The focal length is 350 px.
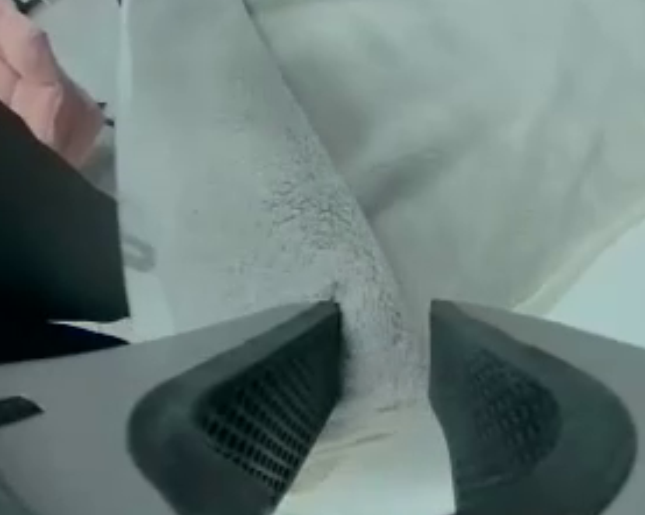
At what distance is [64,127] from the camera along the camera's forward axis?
2.961 ft

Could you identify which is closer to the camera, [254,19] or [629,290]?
[629,290]

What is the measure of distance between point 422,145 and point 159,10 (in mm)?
208

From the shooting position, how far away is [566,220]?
129 millimetres

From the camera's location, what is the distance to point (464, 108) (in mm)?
152

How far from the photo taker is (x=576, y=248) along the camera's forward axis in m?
0.126

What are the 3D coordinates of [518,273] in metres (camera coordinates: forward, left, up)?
(0.132, -0.077, -0.010)

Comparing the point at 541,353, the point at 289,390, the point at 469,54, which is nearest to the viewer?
the point at 541,353

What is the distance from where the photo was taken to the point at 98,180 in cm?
129.8

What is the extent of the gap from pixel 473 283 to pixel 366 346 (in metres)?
0.050

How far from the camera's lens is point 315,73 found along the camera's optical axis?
0.598ft

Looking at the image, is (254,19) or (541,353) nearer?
(541,353)

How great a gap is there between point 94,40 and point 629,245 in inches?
95.27

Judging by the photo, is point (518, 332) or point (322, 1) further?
point (322, 1)

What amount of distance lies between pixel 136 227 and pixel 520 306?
0.650 ft

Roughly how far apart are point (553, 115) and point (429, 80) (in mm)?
67

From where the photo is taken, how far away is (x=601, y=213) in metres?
0.124

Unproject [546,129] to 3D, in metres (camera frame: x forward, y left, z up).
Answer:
(0.137, -0.106, 0.055)

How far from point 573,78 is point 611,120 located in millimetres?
31

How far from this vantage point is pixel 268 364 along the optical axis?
0.090 m

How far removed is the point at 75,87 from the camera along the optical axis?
3.033 feet

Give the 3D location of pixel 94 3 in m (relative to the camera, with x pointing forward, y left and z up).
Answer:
(1.816, 1.648, 1.527)

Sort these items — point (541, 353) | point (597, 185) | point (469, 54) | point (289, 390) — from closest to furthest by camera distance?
1. point (541, 353)
2. point (289, 390)
3. point (597, 185)
4. point (469, 54)
